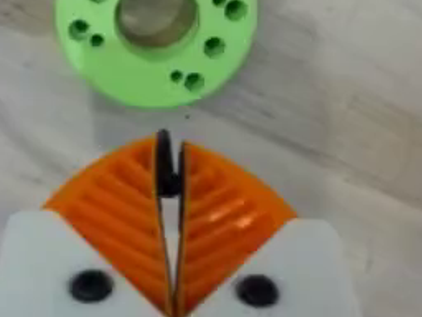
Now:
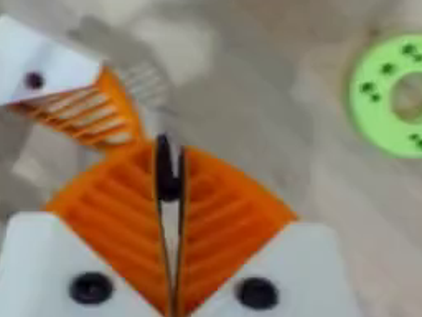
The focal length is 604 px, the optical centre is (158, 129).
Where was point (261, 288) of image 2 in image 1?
on the gripper
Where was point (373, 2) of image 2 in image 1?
out of view
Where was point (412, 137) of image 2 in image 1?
[173, 76]
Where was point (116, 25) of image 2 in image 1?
out of view
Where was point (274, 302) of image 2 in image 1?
on the gripper
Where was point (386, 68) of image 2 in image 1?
out of view
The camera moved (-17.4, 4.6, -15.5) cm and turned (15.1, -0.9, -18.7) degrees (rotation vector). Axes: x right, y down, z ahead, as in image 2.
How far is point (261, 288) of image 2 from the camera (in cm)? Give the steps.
In image 1: it moves with the camera, so can't triangulate
Estimated depth ≈ 13.7 cm
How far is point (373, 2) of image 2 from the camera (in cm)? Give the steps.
In image 1: out of view, so can't triangulate
Estimated depth ≈ 43.3 cm
